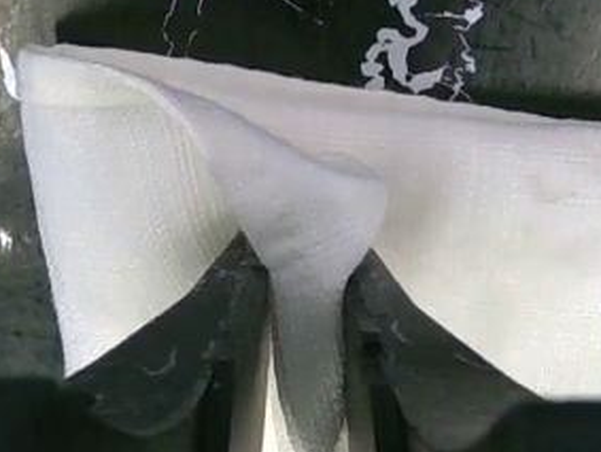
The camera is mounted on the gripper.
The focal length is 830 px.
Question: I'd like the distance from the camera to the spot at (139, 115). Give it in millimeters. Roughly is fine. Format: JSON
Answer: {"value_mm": 145}

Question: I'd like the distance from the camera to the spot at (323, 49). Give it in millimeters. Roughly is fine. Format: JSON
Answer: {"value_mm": 152}

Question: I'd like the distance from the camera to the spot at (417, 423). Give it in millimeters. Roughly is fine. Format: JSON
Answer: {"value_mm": 71}

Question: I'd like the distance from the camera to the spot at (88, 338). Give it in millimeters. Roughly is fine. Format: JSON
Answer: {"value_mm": 165}

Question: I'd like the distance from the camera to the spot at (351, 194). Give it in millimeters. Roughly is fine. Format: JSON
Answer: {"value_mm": 141}

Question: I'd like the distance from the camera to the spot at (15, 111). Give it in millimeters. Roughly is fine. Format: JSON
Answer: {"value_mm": 154}

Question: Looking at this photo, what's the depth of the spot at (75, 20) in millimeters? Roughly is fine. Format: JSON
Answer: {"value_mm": 147}

